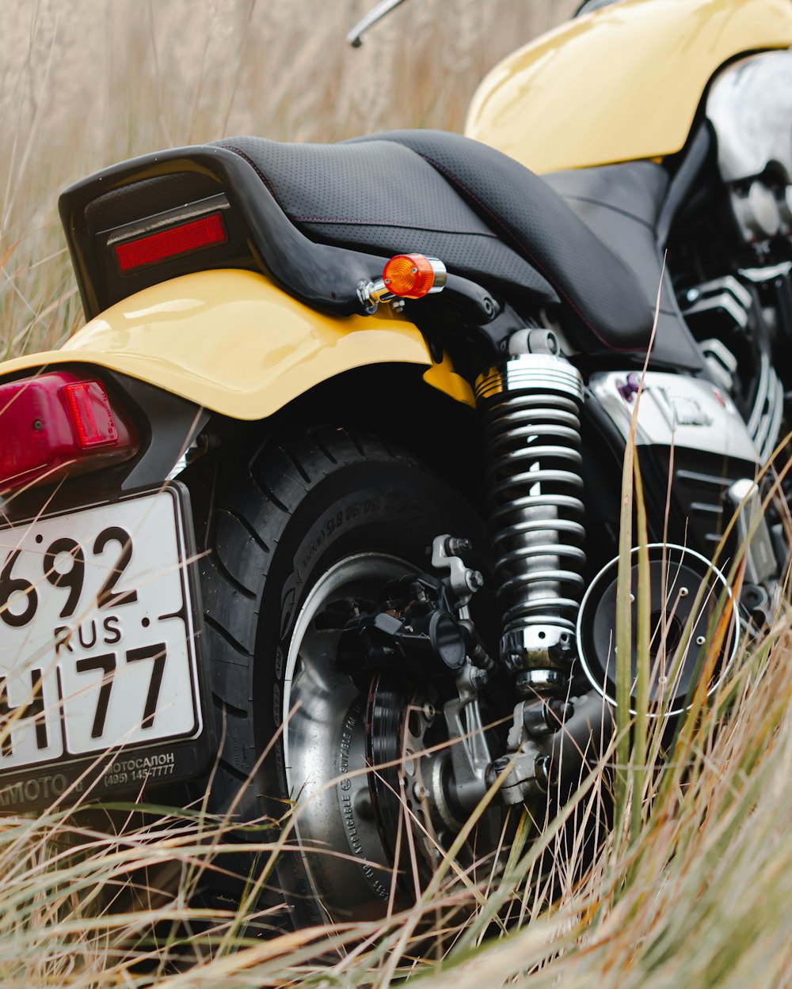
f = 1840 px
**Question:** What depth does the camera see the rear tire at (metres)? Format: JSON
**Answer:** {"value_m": 1.71}

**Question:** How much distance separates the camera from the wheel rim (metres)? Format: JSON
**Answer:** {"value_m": 1.86}

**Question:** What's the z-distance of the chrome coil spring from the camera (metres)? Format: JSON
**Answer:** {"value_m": 1.89}

